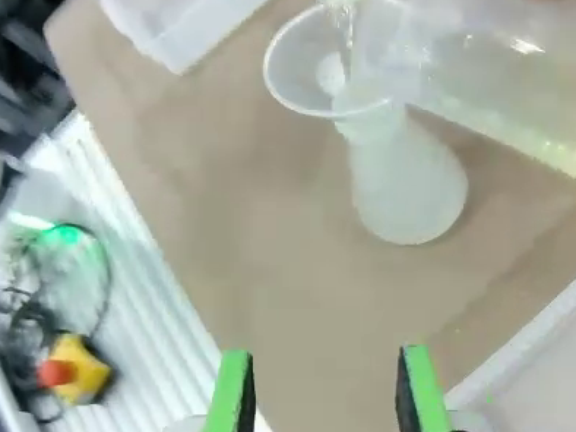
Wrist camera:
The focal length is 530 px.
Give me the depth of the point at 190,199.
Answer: 22.7 in
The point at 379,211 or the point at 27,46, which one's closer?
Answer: the point at 379,211
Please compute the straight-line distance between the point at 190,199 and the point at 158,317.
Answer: 8.8 in
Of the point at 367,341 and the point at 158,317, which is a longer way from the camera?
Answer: the point at 158,317
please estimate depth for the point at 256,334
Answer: 19.5 in
